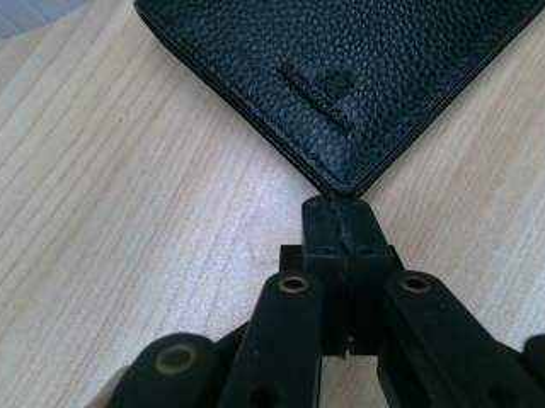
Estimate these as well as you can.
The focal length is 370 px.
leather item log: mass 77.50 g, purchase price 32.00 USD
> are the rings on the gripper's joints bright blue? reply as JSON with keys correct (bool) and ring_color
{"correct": false, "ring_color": "brass"}
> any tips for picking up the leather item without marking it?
Grip it gently by an edge with light force so the jaws don't dent or scratch the leather.
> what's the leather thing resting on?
a light wood-grain surface
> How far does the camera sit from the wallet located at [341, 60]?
111 millimetres.
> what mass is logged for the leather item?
77.50 g
